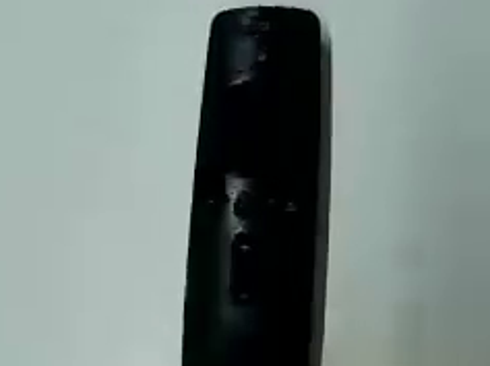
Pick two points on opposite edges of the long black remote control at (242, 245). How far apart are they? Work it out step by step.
Actual size ≈ 3.3 cm
Edge pixels: (188, 243), (314, 248)
Size in pixels = sqrt((314 - 188)^2 + (248 - 243)^2) = 126 px
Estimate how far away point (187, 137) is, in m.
0.147
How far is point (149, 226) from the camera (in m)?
0.142
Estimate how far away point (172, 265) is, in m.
0.138
